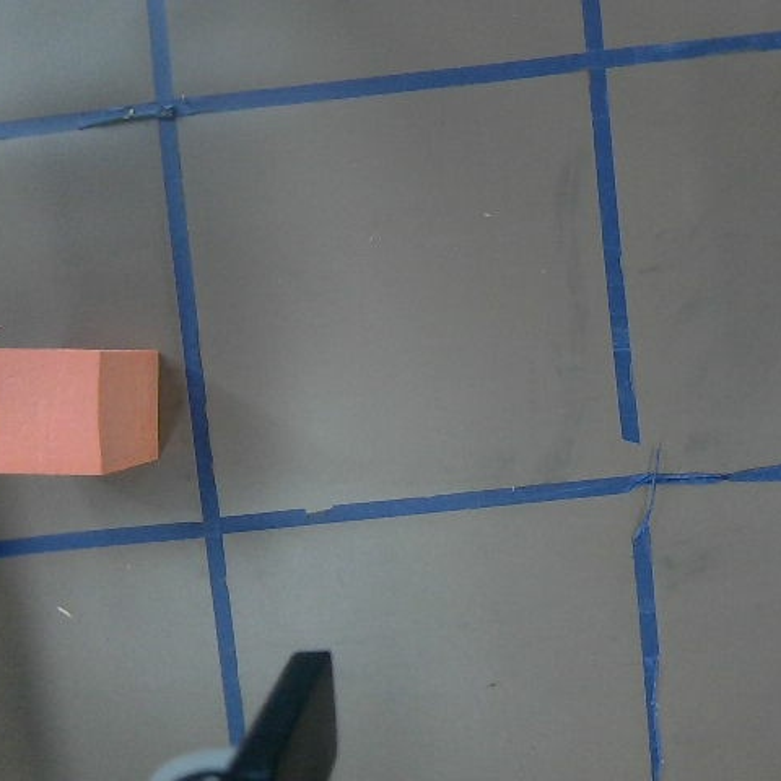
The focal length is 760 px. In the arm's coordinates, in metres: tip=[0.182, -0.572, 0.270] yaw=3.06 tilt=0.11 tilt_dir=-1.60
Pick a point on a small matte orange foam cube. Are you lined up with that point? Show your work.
Small matte orange foam cube: at (67, 410)
Going straight down, the gripper lands at: (531, 498)
Error right in the image ≈ -0.229 m
Error up in the image ≈ 0.055 m
Image right, in the arm's axes = (cos(yaw), sin(yaw)) = (cos(3.06), sin(3.06)) = (-0.997, 0.082)
Image up, in the arm's axes = (-sin(yaw), cos(yaw)) = (-0.082, -0.997)
Move = error right · image right + error up · image up = -0.229 · (-0.997, 0.082) + 0.055 · (-0.082, -0.997) = (0.224, -0.074) m
New position = tip + move = (0.182, -0.572) + (0.224, -0.074) = (0.406, -0.646) m
Distance to move = √(0.224² + (-0.074)²) = 0.236 m
Lined up (within 0.02 m)? 0.236 ≥ 0.02, so no
